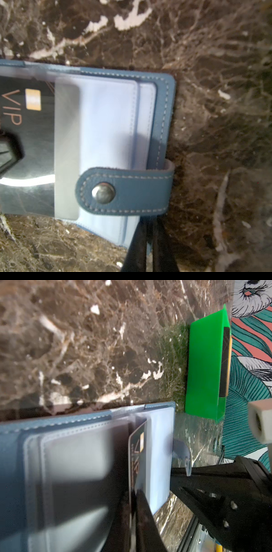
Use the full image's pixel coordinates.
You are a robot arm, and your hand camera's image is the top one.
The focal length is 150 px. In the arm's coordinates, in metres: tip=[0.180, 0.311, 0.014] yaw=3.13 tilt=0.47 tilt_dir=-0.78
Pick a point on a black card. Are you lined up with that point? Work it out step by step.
Black card: at (10, 106)
Going straight down, the gripper lands at: (149, 224)
Error right in the image ~ -0.085 m
Error up in the image ~ 0.071 m
Image right, in the arm's axes = (cos(yaw), sin(yaw)) = (cos(3.13), sin(3.13)) = (-1.000, 0.012)
Image up, in the arm's axes = (-sin(yaw), cos(yaw)) = (-0.012, -1.000)
Move = error right * image right + error up * image up = -0.085 * (-1.000, 0.012) + 0.071 * (-0.012, -1.000) = (0.084, -0.072) m
New position = tip + move = (0.180, 0.311) + (0.084, -0.072) = (0.264, 0.239) m
Length of the move = sqrt(0.084**2 + (-0.072)**2) = 0.111 m
Lined up (within 0.02 m)? 0.111 >= 0.02, so no
